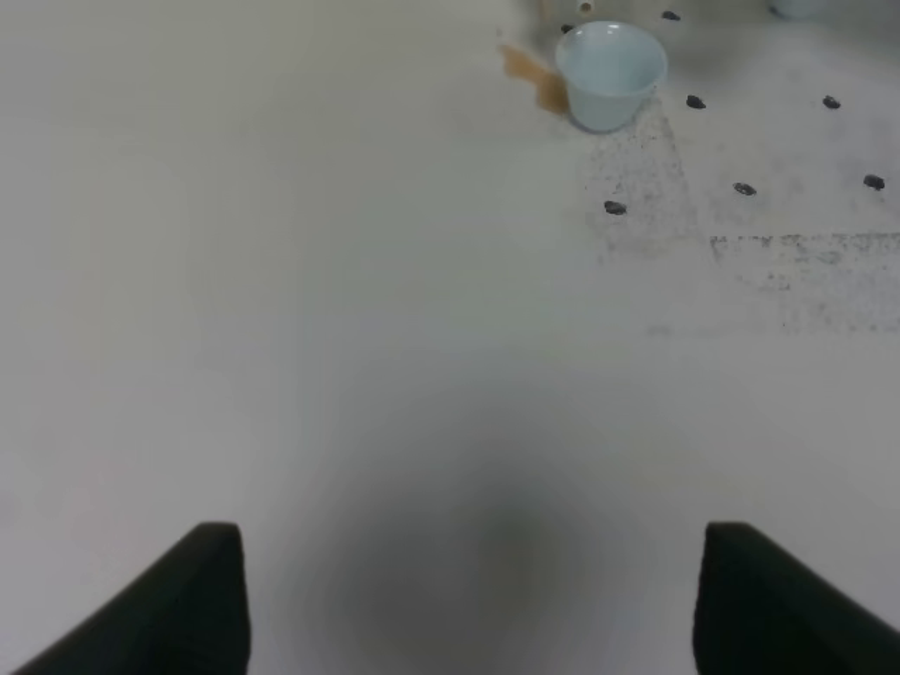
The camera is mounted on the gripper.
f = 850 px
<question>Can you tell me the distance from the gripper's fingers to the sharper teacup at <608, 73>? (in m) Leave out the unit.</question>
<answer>0.401</answer>
